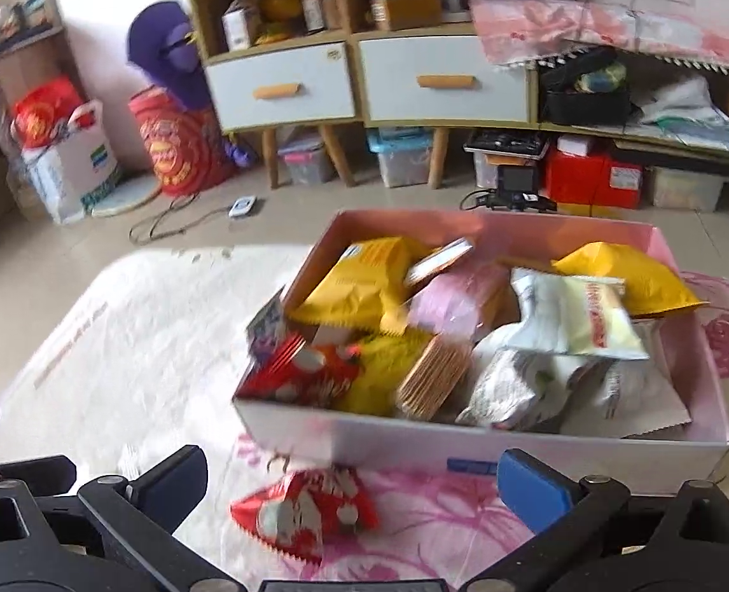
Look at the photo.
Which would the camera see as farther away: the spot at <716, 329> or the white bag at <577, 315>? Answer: The spot at <716, 329> is further away.
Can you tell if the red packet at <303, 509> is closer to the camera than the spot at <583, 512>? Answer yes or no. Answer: no
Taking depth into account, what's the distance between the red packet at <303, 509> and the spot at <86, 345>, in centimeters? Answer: About 27.6 cm, straight-line.
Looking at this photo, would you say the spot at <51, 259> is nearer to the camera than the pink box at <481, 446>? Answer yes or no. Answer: no
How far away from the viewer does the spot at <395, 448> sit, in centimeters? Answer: Looks like 21.6 cm.
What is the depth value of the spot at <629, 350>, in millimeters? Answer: About 185 mm from the camera.
